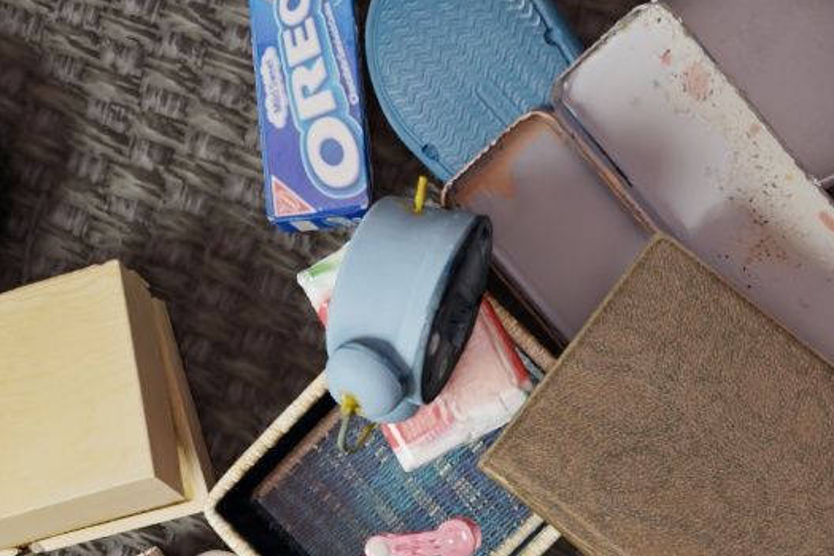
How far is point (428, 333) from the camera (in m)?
0.695
